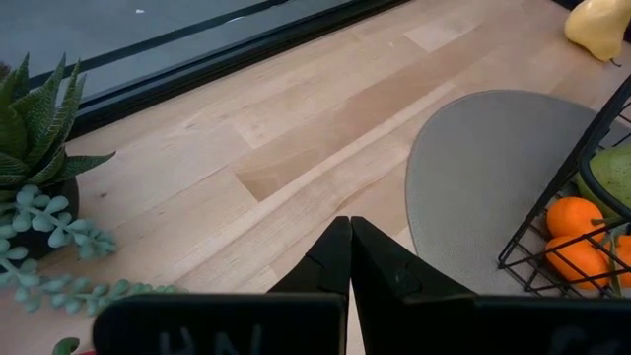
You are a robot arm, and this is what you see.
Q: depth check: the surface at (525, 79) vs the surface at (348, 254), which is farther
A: The surface at (525, 79) sits farther back.
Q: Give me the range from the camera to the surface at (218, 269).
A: Its depth is about 23.8 centimetres.
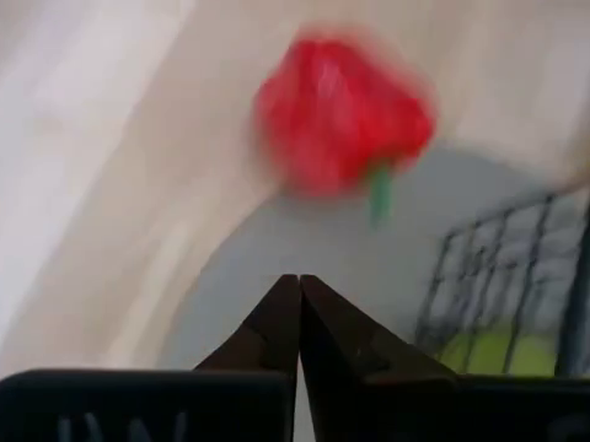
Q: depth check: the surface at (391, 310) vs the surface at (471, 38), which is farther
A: The surface at (471, 38) sits farther back.
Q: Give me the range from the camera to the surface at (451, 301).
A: Its depth is about 29.2 centimetres.
